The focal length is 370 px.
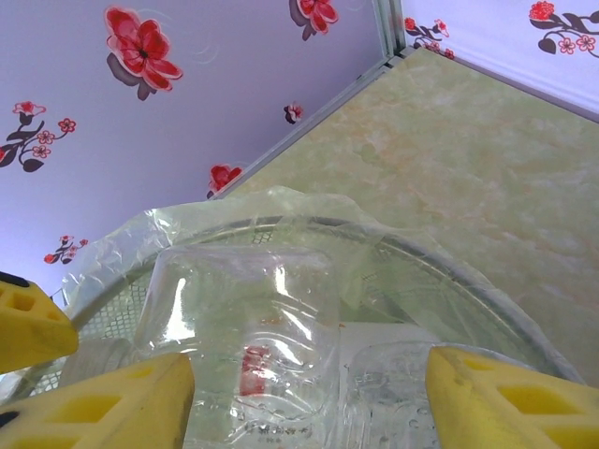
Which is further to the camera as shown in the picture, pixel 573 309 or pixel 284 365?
pixel 573 309

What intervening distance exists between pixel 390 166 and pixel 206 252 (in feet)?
1.285

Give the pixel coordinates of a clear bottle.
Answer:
(243,327)

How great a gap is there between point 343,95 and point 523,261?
0.420 metres

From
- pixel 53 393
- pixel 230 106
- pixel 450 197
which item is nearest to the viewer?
pixel 53 393

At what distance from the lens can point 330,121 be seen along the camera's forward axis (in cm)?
61.2

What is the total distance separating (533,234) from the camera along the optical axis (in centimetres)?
40.5

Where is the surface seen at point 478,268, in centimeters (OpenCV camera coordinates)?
(19.9, 4.9, 40.8)

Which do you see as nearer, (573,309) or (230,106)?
(573,309)

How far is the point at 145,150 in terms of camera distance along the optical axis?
55.7 cm

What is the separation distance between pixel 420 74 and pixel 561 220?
324 millimetres

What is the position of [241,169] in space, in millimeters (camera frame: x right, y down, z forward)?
(-112, -103, 680)

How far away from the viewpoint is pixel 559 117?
467 millimetres

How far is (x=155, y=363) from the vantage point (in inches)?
3.30

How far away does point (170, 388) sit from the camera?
81mm

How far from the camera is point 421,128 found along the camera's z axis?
0.537m

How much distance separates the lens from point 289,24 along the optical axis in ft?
1.851

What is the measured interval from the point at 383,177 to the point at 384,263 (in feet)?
1.251
